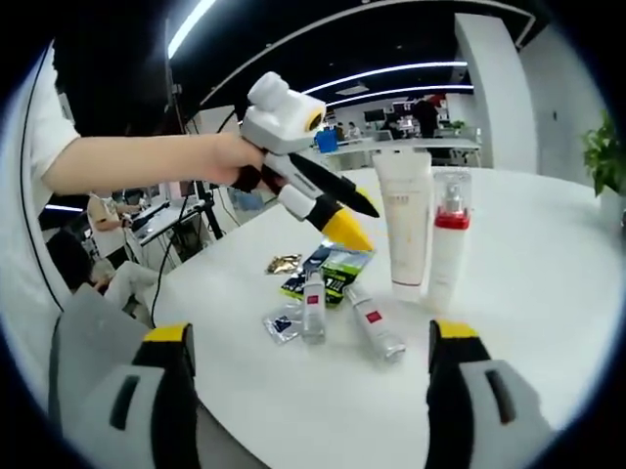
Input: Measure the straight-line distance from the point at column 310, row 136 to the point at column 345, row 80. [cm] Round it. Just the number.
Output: 537
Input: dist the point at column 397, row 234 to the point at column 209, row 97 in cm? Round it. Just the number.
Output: 490
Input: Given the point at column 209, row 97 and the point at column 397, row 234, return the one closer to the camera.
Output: point at column 397, row 234
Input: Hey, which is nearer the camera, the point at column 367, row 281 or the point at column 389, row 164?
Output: point at column 389, row 164
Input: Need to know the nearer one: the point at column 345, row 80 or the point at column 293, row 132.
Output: point at column 293, row 132
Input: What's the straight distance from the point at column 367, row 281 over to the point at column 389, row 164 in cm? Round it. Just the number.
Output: 18
